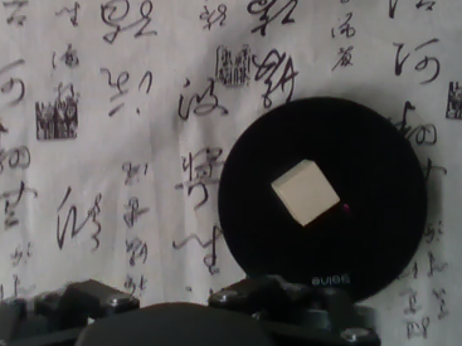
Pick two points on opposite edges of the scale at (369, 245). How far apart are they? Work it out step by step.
Real span ≈ 14.8 cm
Edge pixels: (223, 169), (425, 218)
Span in the image = √((425 - 223)² + (218 - 169)²) = 208 px
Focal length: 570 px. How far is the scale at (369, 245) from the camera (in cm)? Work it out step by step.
Depth = focal length × real span / span in the image = 570 × 14.8 / 208 = 40.6 cm
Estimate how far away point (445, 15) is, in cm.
42.3
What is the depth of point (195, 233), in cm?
42.3
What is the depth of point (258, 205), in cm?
40.5
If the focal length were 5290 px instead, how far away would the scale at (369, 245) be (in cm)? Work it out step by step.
Depth = focal length × real span / span in the image = 5290 × 14.8 / 208 = 376.4 cm
